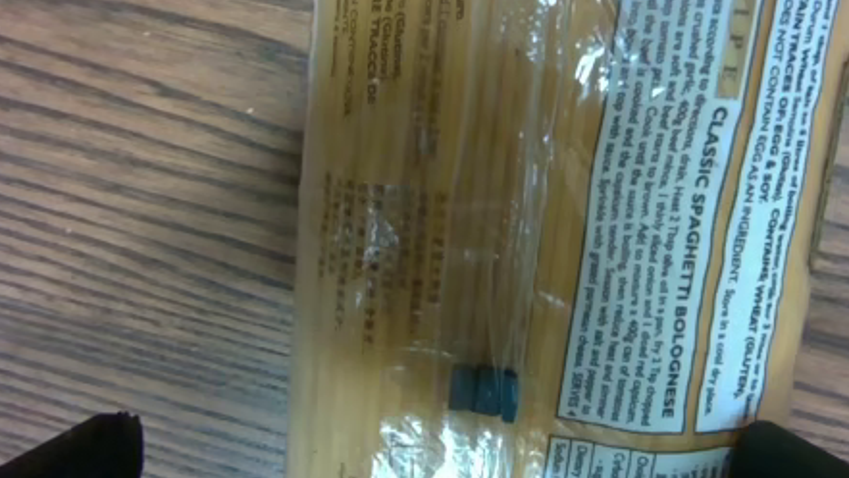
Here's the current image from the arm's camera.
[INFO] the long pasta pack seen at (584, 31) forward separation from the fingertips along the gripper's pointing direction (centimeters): 1.1
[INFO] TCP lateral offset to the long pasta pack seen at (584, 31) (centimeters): 1.9 right
